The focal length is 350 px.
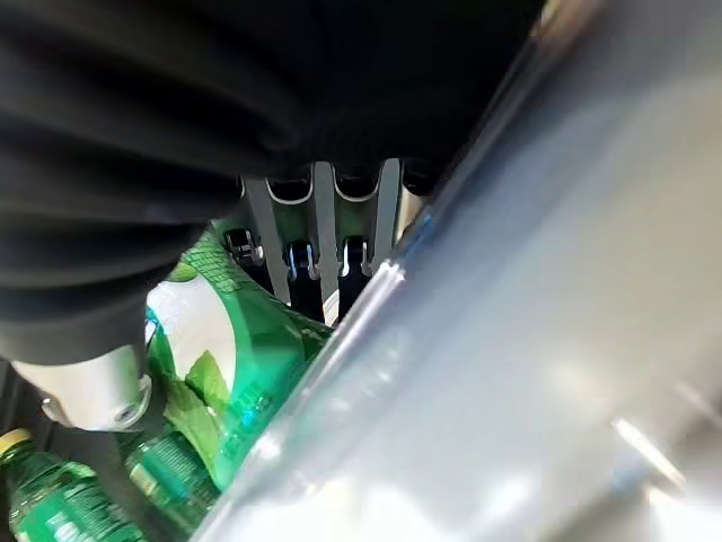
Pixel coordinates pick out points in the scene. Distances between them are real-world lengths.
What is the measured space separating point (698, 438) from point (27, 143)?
110mm

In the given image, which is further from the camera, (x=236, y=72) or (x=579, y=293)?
(x=579, y=293)

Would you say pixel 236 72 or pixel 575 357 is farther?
pixel 575 357

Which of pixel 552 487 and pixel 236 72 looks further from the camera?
pixel 552 487

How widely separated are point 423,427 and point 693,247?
59mm

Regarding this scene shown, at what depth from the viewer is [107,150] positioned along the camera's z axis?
41 millimetres

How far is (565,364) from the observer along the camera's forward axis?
2.73 inches

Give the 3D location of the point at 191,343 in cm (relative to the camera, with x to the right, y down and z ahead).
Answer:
(-3.3, 1.2, 7.8)

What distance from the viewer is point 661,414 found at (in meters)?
0.07

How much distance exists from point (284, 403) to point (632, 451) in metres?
0.07

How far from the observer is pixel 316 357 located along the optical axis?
7.6 cm

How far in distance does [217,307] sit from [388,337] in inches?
1.47

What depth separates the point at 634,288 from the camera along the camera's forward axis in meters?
0.07

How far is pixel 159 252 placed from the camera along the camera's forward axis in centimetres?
5.2

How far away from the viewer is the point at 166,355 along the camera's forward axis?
0.258 ft

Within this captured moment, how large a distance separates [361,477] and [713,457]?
0.07 metres

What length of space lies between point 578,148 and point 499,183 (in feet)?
0.05

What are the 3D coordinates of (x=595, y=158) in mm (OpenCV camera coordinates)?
(45, -23, 64)

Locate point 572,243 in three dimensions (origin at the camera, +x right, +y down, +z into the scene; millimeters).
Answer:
(43, -8, 67)

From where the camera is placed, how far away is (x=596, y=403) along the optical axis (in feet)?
0.23

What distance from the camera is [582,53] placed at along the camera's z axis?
63mm
